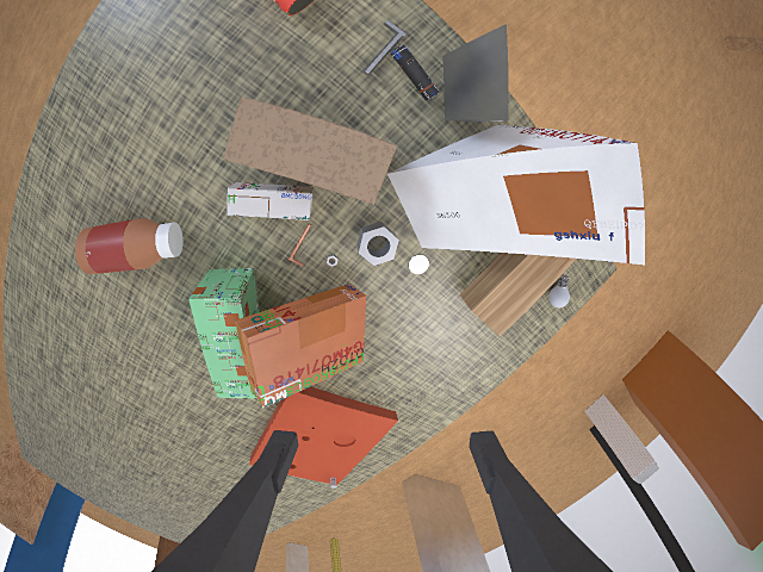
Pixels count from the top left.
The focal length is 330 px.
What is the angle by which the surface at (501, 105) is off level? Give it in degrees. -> 90
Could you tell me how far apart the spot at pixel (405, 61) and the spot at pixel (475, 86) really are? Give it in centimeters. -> 6.7
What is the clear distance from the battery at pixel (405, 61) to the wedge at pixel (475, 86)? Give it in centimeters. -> 0.7
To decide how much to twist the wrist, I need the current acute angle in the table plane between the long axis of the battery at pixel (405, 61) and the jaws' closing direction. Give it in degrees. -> 53
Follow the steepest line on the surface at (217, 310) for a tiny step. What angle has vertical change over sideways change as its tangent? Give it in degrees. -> 0
